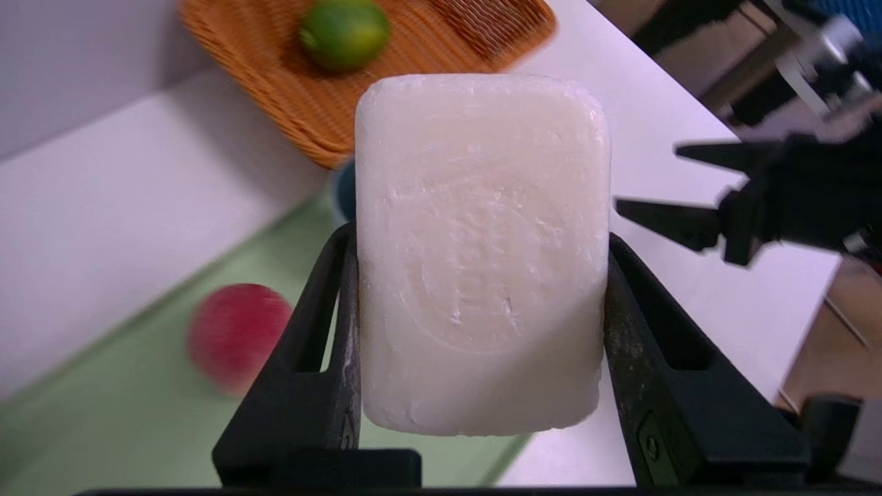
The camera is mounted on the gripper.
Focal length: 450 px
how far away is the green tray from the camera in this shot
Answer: 293 mm.
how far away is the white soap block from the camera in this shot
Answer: 105 mm.
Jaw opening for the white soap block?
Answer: 61 mm.
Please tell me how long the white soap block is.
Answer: 88 mm.
